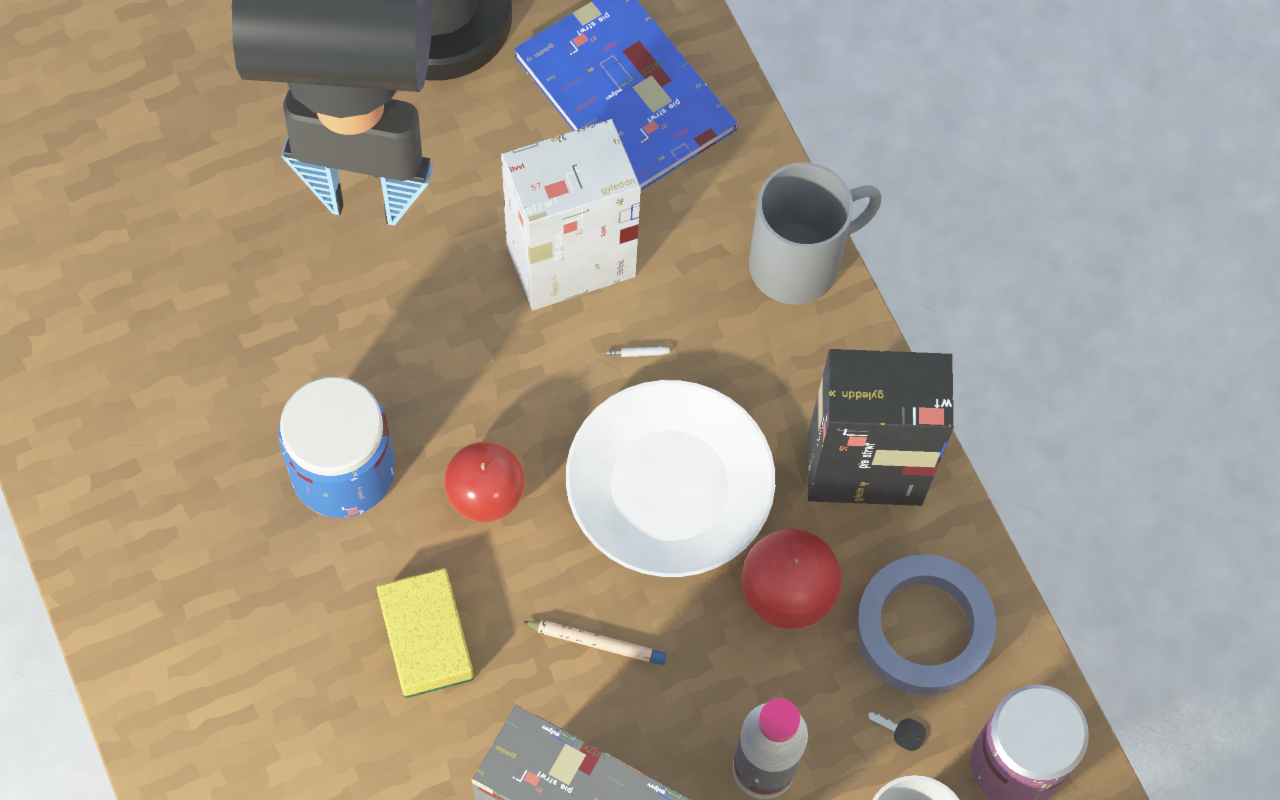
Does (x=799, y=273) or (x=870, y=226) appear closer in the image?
(x=799, y=273)

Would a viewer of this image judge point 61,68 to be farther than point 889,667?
Yes

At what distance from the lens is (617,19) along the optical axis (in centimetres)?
213.6

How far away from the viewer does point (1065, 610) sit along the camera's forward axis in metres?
2.666

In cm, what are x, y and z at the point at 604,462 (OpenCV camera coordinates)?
(-3.0, 5.2, 198.2)

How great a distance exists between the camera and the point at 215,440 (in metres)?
1.989

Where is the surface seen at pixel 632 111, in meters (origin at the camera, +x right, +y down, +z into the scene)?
(-0.007, -0.255, 2.101)

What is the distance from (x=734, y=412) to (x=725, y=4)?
1.339ft

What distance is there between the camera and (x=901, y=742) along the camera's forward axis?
1904mm

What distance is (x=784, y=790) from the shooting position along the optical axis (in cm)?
188.1

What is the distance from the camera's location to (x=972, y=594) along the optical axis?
193.0 cm

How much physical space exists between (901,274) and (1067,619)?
1.496ft

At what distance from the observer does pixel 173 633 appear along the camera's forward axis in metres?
1.925

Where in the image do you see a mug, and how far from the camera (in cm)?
(804, 218), 206.3 cm

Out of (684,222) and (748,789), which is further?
(684,222)

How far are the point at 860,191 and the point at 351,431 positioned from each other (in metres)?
0.469

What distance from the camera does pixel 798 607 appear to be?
188.3 centimetres

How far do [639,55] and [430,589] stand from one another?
53.2 cm

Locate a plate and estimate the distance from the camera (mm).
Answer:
(670, 478), 1982 mm
